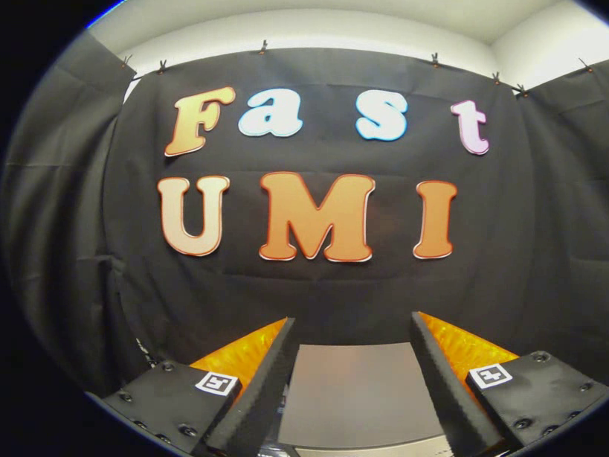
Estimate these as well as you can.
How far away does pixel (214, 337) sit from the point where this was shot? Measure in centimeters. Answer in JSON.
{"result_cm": 83.4}

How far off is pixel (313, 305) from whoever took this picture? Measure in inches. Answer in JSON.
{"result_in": 30.9}

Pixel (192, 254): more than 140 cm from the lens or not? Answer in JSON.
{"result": false}

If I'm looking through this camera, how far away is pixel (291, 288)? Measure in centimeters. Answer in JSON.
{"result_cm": 78.7}

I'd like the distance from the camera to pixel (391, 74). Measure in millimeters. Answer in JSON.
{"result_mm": 720}

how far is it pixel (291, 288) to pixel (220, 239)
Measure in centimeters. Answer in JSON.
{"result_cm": 30.8}

